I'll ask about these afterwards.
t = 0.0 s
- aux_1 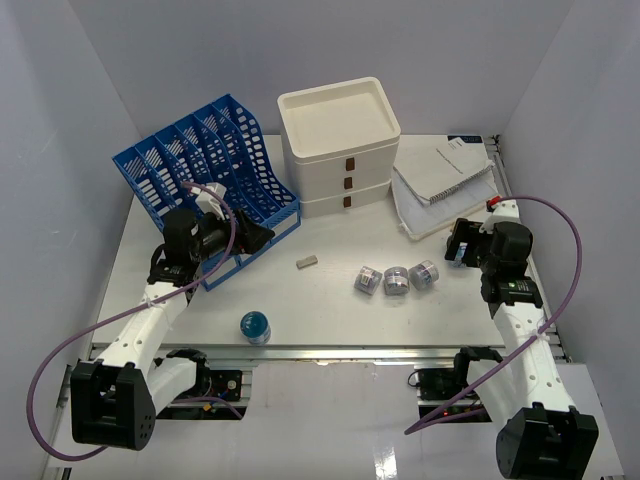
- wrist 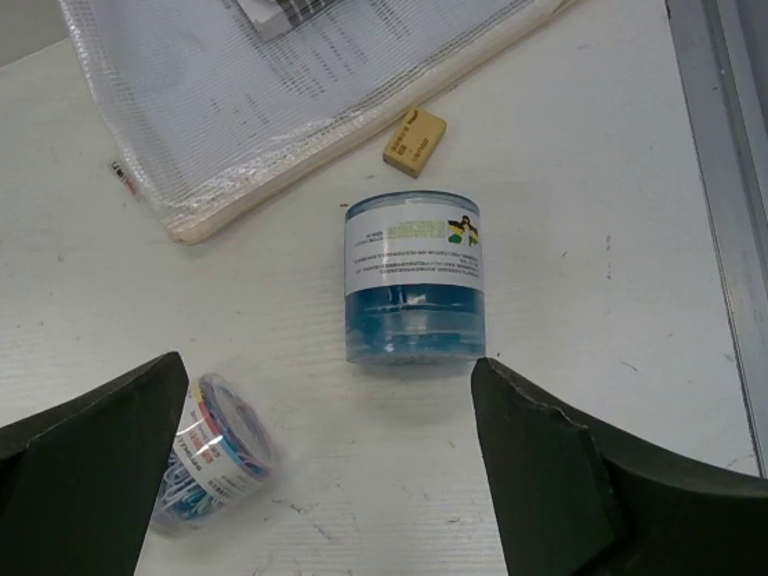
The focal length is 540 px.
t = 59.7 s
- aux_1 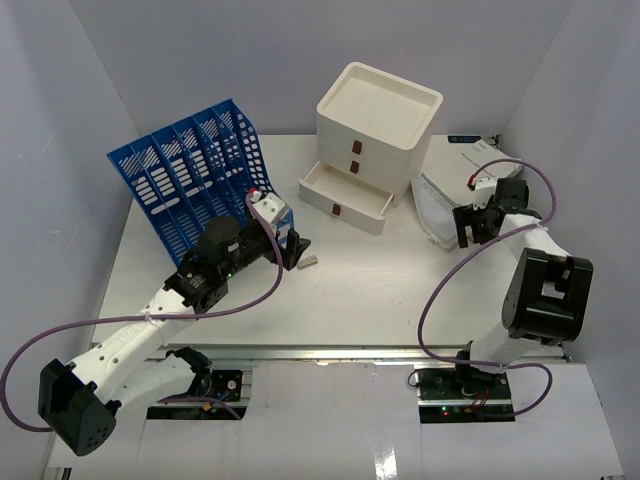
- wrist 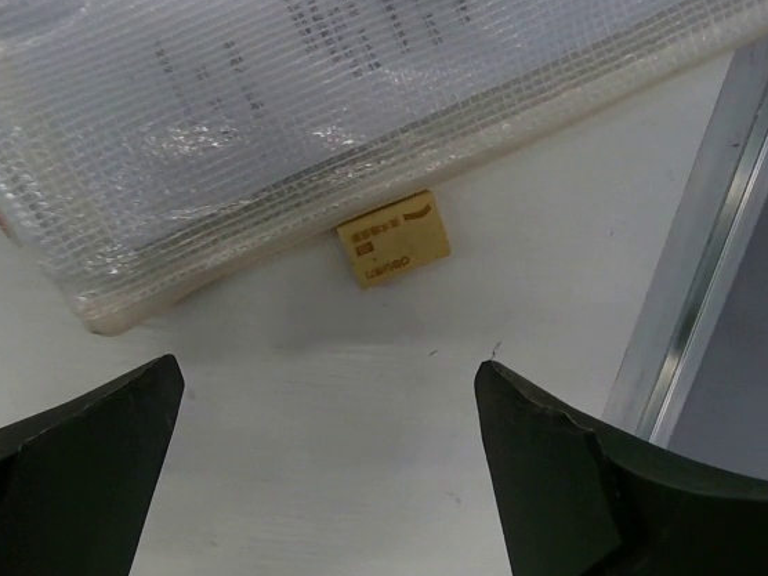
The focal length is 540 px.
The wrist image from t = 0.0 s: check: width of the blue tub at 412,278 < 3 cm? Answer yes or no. No.
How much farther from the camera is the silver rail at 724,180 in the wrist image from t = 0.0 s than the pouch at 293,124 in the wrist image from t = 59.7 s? 12.2 cm.
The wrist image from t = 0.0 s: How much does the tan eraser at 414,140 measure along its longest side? 3.4 cm.
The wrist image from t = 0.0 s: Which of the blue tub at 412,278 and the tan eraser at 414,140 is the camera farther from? The tan eraser.
